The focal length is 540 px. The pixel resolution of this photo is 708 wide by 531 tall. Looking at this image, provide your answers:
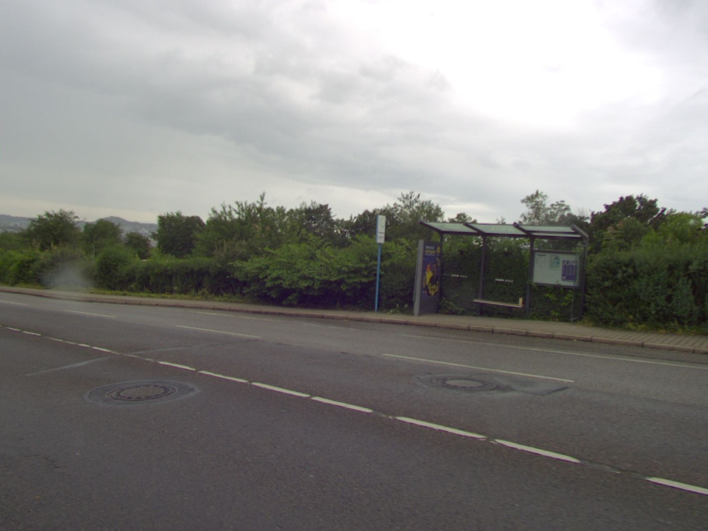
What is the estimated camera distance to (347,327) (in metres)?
12.2

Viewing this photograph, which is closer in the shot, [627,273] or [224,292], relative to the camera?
[627,273]

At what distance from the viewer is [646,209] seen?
225ft

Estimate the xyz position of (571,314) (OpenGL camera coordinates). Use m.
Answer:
(6.28, -1.37, -15.96)

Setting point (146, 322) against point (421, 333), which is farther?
point (421, 333)

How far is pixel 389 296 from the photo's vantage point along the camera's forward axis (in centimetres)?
1830

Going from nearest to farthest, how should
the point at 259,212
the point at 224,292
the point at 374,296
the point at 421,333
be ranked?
the point at 421,333 → the point at 374,296 → the point at 224,292 → the point at 259,212

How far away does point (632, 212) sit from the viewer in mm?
68735

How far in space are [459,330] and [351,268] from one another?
646 centimetres

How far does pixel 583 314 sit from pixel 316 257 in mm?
9166

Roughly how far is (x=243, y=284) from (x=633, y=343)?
14.9 m

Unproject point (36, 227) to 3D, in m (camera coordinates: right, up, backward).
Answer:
(-23.94, 2.79, -38.96)

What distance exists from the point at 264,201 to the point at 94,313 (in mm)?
15323

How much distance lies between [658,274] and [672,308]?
908 millimetres

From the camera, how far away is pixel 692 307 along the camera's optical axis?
46.0 feet

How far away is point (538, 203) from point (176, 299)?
6528cm

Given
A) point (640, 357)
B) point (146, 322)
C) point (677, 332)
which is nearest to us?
point (146, 322)

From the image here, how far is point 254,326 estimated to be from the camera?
38.0 ft

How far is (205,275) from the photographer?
75.7ft

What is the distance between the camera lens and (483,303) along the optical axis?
17443 millimetres

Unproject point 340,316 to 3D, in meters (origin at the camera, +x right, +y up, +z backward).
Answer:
(-0.43, -1.51, -16.42)

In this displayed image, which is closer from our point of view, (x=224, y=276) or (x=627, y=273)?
(x=627, y=273)

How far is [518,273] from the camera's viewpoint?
16.8m
